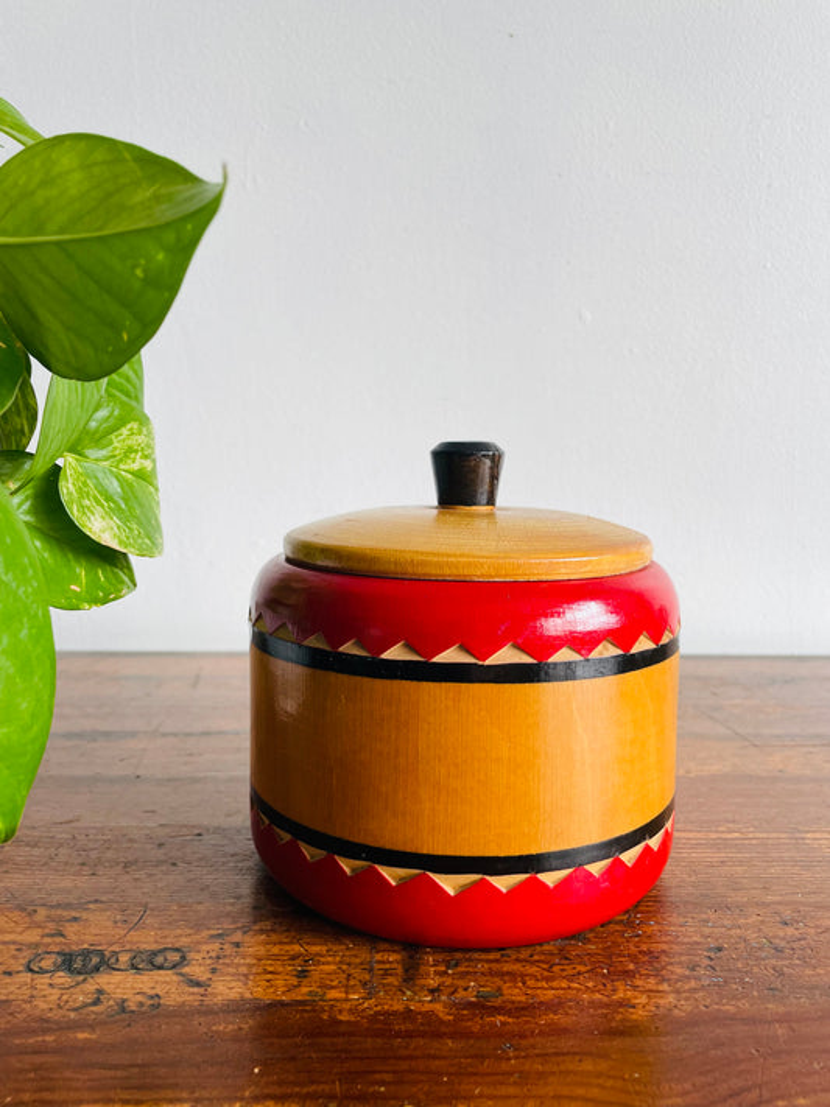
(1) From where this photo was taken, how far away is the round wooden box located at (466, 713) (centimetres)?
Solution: Depth: 33.2 cm.
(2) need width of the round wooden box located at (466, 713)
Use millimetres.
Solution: It's about 121 mm across.
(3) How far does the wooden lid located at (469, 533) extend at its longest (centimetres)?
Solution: Approximately 10.5 cm.
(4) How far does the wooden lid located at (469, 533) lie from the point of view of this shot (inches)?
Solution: I'd say 13.9 in.
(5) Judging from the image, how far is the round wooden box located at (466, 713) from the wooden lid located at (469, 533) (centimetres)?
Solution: Just about 5.4 cm.
